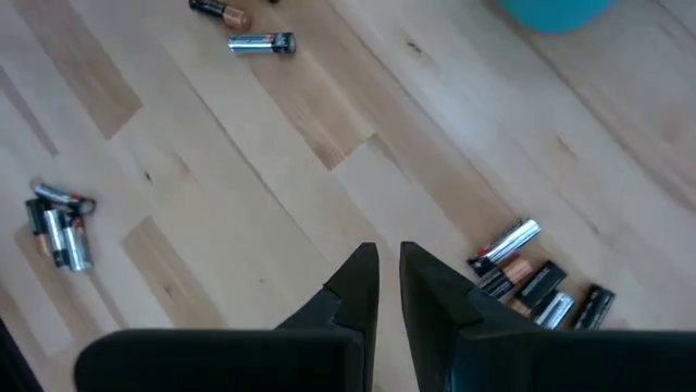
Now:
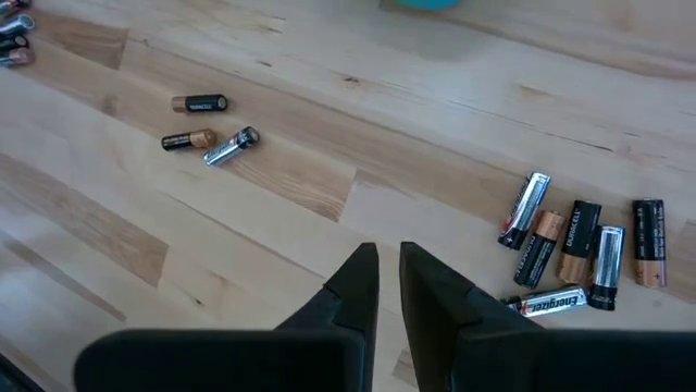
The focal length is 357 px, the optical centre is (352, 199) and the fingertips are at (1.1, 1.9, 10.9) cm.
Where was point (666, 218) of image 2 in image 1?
[609, 310]
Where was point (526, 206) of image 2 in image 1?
[508, 244]
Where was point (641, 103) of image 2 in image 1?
[644, 207]
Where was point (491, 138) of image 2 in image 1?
[506, 168]
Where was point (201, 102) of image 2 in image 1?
out of view
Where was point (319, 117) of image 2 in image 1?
[364, 63]
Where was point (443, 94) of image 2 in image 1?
[487, 106]
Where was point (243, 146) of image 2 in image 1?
[275, 49]
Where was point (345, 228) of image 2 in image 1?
[335, 179]
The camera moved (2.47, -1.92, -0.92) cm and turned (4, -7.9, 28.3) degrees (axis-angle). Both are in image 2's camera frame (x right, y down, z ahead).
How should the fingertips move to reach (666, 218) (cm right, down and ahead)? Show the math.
Same point in image 1: (609, 310)
Lens distortion: small
With the camera's turn undone = (609, 310) rotated by (-4, 7.9, -28.3) degrees = (728, 184)
Parallax in x = 728 - 666 = 62 px
Pixels from centre = 728 - 352 = 376 px
Depth = (focal length * move right - pixels from centre * move ahead) / parallax = (357 * 2.47 - 376 * (-0.92)) / 62 = (881.79 - (-345.92)) / 62 = 1227.71 / 62 = 19.8 cm
Right of the camera ≈ 17.7 cm
Down from the camera ≈ 1.1 cm
Offset = (right, down, depth) - fingertips = (17.7, 1.1, 19.8) - (1.1, 1.9, 10.9) = (16.6, -0.8, 8.9) cm
If I closed now, would that point be between the fingertips? no
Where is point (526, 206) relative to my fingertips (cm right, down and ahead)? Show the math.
Same point in image 1: (508, 244)
Lens distortion: small
With the camera's turn undone = (508, 244) rotated by (-4, 7.9, -28.3) degrees = (579, 174)
Parallax in x = 579 - 526 = 53 px
Pixels from centre = 579 - 352 = 227 px
Depth = (focal length * move right - pixels from centre * move ahead) / parallax = (357 * 2.47 - 227 * (-0.92)) / 53 = (881.79 - (-208.84)) / 53 = 1090.63 / 53 = 20.6 cm
Right of the camera ≈ 10.2 cm
Down from the camera ≈ 0.4 cm
Offset = (right, down, depth) - fingertips = (10.2, 0.4, 20.6) - (1.1, 1.9, 10.9) = (9.1, -1.5, 9.7) cm
If I closed now, would that point be between the fingertips? no
